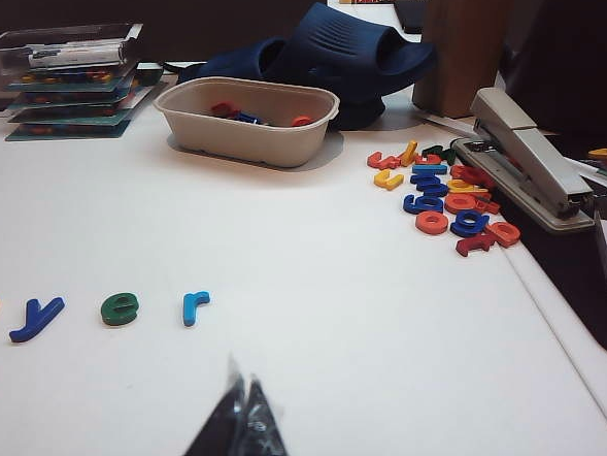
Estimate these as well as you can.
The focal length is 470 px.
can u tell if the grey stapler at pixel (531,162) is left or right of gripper Going by the photo, right.
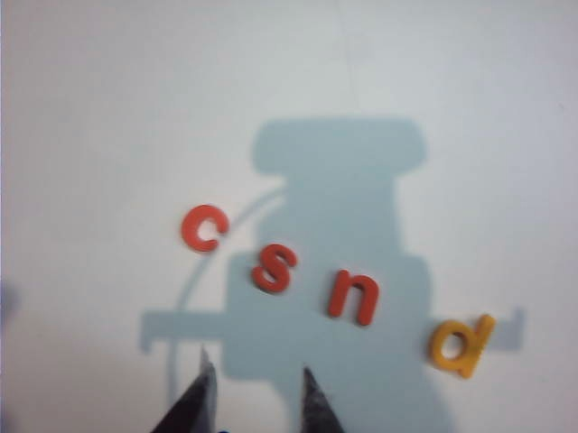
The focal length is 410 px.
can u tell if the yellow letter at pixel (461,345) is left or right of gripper Going by the photo, right.
